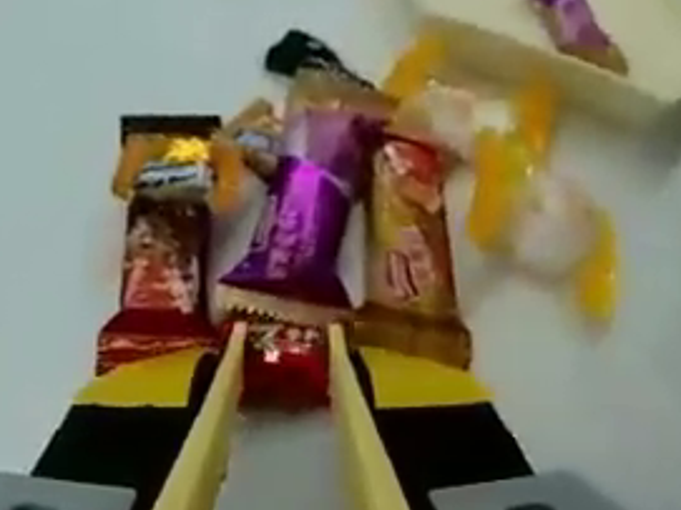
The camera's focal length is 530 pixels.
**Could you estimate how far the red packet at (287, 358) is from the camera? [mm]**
About 142 mm

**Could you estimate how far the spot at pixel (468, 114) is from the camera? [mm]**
About 192 mm

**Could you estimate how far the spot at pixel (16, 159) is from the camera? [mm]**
About 181 mm

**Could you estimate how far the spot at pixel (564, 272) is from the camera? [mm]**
About 172 mm

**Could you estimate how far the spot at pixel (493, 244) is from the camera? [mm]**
About 167 mm

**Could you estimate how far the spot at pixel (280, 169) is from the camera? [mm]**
About 164 mm

